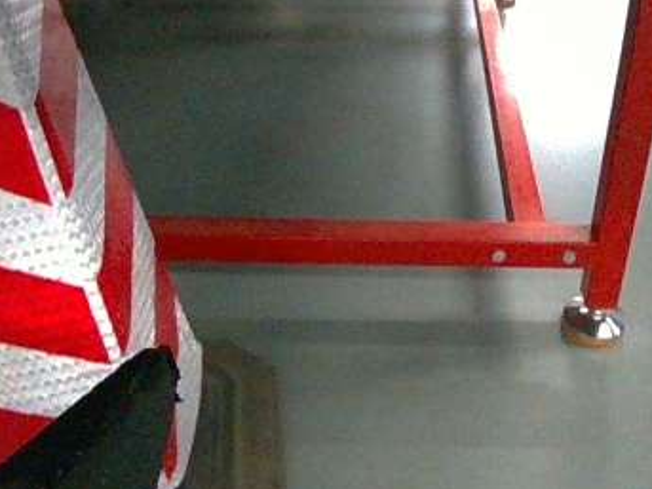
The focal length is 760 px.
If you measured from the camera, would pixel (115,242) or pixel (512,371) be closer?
For pixel (115,242) versus pixel (512,371), closer to the camera is pixel (115,242).
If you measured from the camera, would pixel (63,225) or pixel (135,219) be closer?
For pixel (63,225) versus pixel (135,219), closer to the camera is pixel (63,225).
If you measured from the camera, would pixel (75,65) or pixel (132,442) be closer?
For pixel (75,65) versus pixel (132,442), closer to the camera is pixel (132,442).
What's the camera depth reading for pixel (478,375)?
The depth of pixel (478,375) is 88.3 centimetres.
